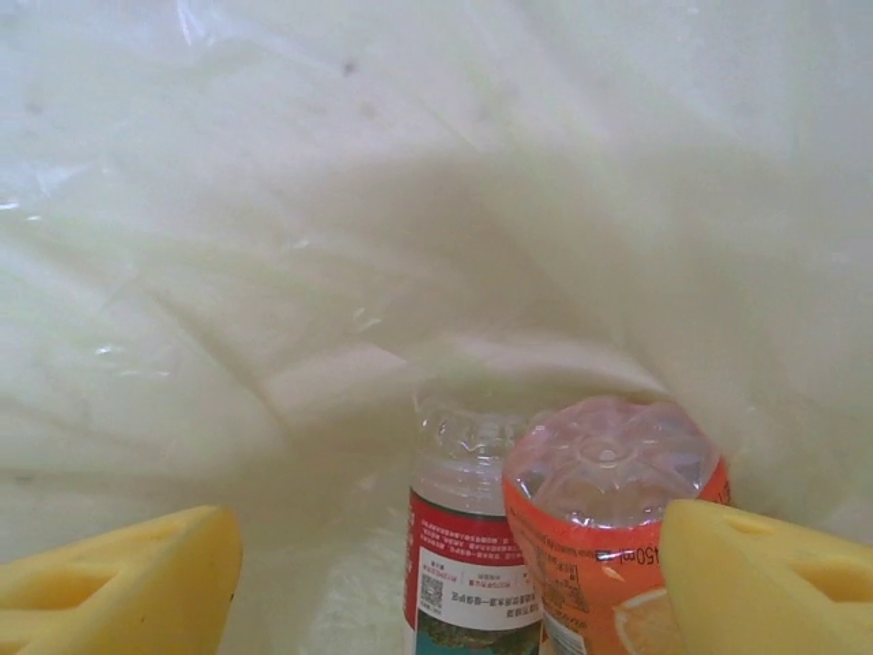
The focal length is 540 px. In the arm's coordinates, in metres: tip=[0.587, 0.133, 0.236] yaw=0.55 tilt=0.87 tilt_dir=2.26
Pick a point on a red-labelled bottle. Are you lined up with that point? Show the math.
Red-labelled bottle: at (464, 546)
Spot straight below the gripper: (495, 544)
Gap right in the image ≈ -0.012 m
Gap up in the image ≈ 0.000 m
Image right, in the arm's axes = (cos(yaw), sin(yaw)) = (cos(0.55), sin(0.55)) = (0.853, 0.523)
Image up, in the arm's axes = (-sin(yaw), cos(yaw)) = (-0.523, 0.853)
Move = gap right × image right + gap up × image up = -0.012 × (0.853, 0.523) + 0.000 × (-0.523, 0.853) = (-0.010, -0.006) m
Target = tip + move = (0.587, 0.133) + (-0.010, -0.006) = (0.577, 0.127) m
Length of the move = √((-0.010)² + (-0.006)²) = 0.012 m
Lined up (within 0.02 m)? 0.012 < 0.02, so yes
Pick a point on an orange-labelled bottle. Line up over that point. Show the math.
Orange-labelled bottle: at (614, 505)
Spot straight below the gripper: (495, 544)
Gap right in the image ≈ 0.035 m
Gap up in the image ≈ 0.008 m
Image right, in the arm's axes = (cos(yaw), sin(yaw)) = (cos(0.55), sin(0.55)) = (0.853, 0.523)
Image up, in the arm's axes = (-sin(yaw), cos(yaw)) = (-0.523, 0.853)
Move = gap right × image right + gap up × image up = 0.035 × (0.853, 0.523) + 0.008 × (-0.523, 0.853) = (0.026, 0.025) m
Target = tip + move = (0.587, 0.133) + (0.026, 0.025) = (0.613, 0.158) m
Length of the move = √(0.026² + 0.025²) = 0.036 m
Already lined up (within 0.02 m)? 0.036 ≥ 0.02, so no
